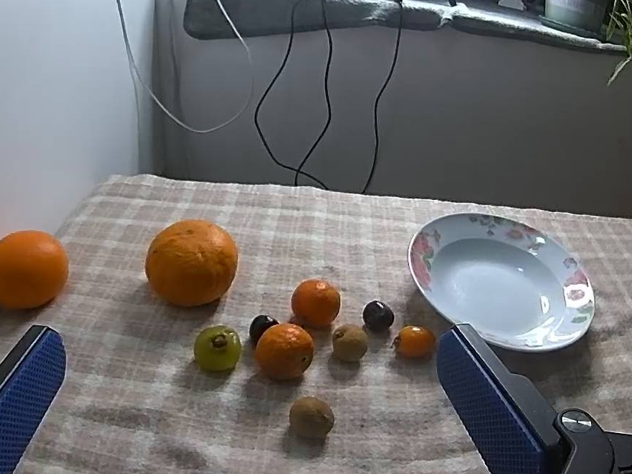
> If the two vertical halves of the frame changed places, would the green fruit at pixel x=218, y=346 be found to the left of the centre line?
No
> Would a gripper nudging the green fruit at pixel x=218, y=346 straight to the image's closest side edge push it left or right?
Left
